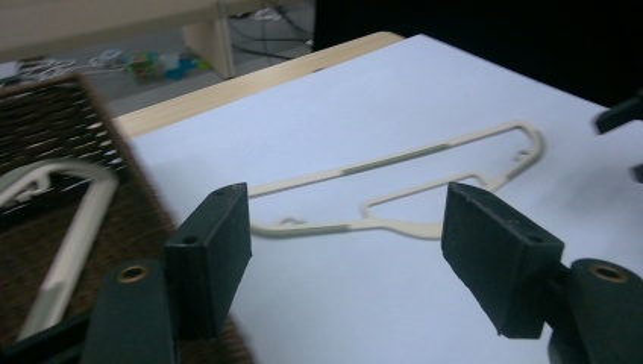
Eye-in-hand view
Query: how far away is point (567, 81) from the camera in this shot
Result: 81.3cm
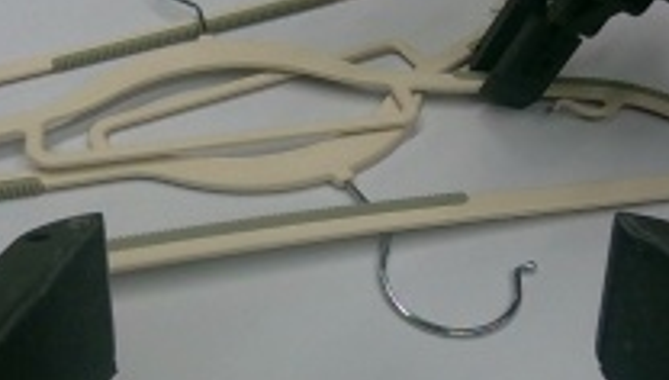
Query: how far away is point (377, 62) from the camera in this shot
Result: 33.4cm
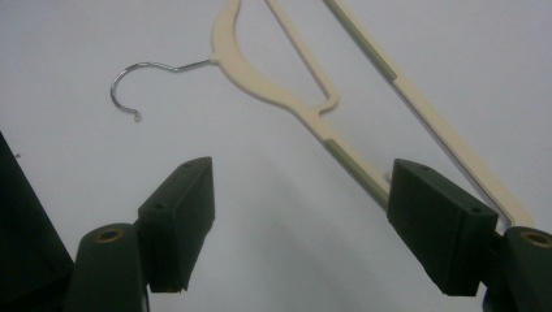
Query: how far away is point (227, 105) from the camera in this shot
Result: 20.6cm
